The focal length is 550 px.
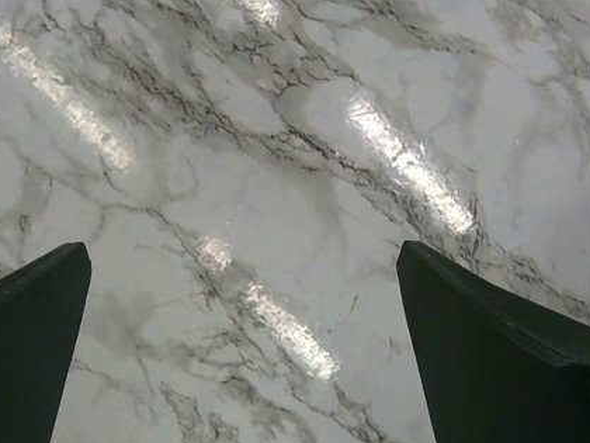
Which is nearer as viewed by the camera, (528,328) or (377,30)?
(528,328)

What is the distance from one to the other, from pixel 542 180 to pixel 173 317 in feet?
0.854

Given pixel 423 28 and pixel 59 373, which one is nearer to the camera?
pixel 59 373

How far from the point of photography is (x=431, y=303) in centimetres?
12.6

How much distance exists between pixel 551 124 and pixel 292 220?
0.174 meters

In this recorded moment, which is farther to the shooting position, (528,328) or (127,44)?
(127,44)

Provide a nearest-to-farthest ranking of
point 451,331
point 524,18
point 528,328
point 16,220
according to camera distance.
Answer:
point 528,328 < point 451,331 < point 524,18 < point 16,220

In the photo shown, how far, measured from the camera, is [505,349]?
3.49 inches

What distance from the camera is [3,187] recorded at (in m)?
0.363

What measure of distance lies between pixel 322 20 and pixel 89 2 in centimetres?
15.0

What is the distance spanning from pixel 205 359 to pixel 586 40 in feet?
1.057

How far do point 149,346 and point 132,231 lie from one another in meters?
0.083

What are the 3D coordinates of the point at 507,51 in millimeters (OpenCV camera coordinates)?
(132, -106, 342)

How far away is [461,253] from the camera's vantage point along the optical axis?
37.1cm

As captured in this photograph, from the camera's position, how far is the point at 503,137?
353mm

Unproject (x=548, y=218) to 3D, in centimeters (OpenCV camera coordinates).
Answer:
(16.3, -0.2, 36.5)

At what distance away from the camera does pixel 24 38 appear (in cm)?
34.1

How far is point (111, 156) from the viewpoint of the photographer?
35.8 cm

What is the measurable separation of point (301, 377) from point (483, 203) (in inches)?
6.70

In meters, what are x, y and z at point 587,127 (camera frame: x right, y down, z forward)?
(0.184, -0.059, 0.352)

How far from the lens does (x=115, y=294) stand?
1.244 ft

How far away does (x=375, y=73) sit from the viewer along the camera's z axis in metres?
0.345

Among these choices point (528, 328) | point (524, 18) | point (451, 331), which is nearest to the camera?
point (528, 328)
